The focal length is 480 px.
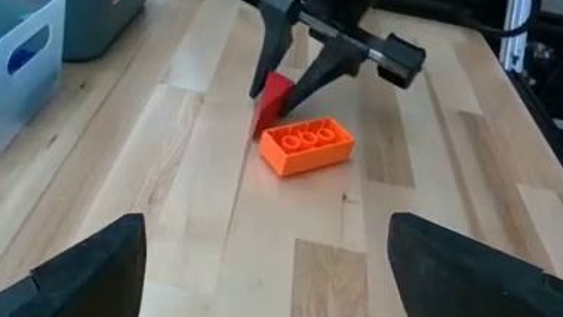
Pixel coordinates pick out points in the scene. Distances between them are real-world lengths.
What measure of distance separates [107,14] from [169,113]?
107 mm

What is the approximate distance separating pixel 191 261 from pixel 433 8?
0.56 metres

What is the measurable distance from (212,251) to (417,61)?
212 millimetres

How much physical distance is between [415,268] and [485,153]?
14.99 inches

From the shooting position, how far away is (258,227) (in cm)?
31.4

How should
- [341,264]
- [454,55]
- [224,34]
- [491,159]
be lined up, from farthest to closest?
[454,55]
[224,34]
[491,159]
[341,264]

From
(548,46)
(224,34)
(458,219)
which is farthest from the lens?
(548,46)

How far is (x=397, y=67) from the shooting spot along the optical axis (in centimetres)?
38.4

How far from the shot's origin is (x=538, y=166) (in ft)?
1.47

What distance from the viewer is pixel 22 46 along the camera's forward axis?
310 millimetres

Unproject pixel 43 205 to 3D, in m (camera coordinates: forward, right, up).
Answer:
(0.285, -0.149, -0.029)

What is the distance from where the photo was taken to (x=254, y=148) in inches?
14.80

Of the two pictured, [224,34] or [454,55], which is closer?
[224,34]

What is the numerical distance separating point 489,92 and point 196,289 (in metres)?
0.41

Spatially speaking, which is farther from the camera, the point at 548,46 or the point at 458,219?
the point at 548,46

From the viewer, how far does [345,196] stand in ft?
1.17

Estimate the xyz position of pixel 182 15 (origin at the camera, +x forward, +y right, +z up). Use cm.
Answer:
(53.8, -11.4, 16.4)

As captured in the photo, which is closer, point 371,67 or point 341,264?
point 341,264

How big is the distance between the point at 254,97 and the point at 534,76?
0.52 meters

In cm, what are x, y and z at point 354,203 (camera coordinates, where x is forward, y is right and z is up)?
(35.4, 5.1, -3.2)

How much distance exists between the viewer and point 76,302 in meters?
0.07

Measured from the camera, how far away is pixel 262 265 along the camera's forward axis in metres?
0.29

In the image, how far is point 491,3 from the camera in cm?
68.5
